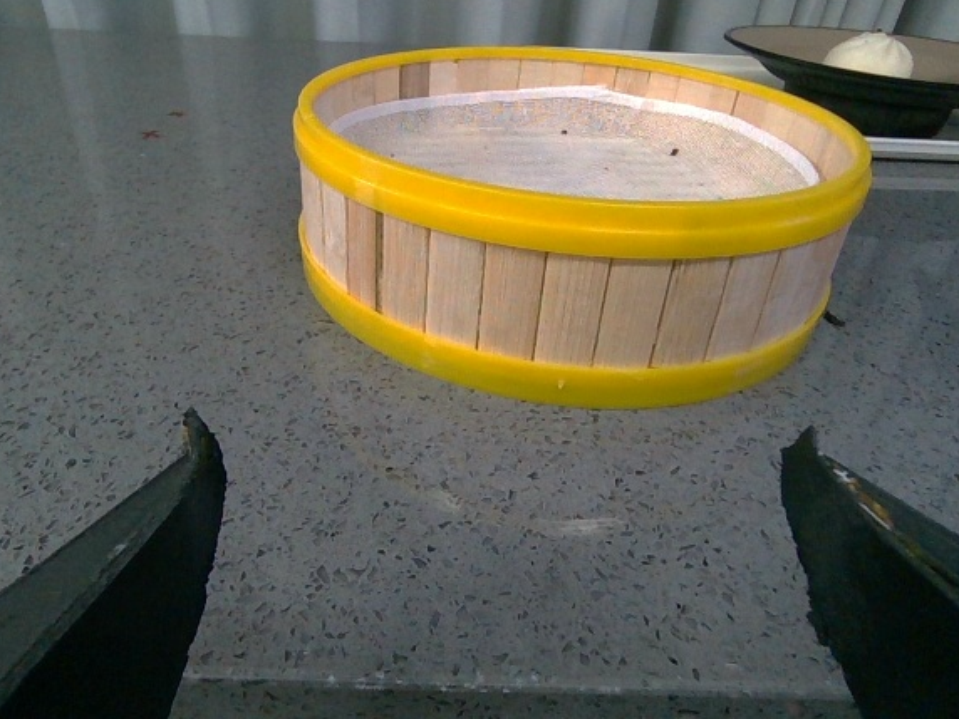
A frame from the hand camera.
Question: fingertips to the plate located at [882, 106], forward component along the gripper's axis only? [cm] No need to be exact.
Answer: 35cm

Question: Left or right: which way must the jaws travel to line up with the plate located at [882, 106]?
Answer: right

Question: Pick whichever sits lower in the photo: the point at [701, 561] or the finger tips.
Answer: the point at [701, 561]

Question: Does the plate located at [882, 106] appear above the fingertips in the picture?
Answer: yes

